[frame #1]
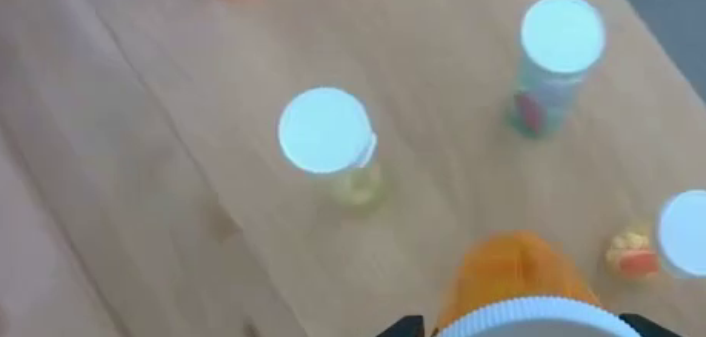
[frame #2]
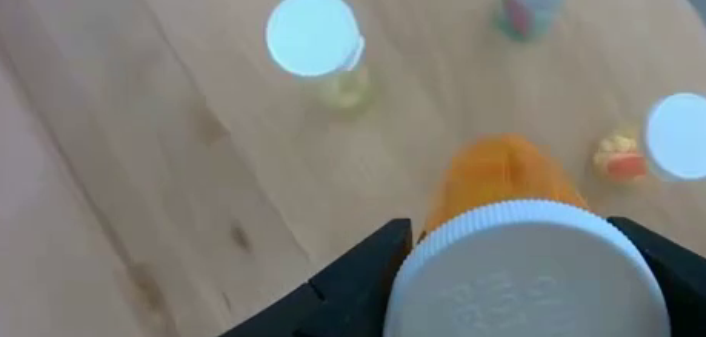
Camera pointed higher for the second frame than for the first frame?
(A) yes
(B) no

(B)

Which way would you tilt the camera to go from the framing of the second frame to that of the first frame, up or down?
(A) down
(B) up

(B)

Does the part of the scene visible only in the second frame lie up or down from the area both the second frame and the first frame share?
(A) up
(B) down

(B)

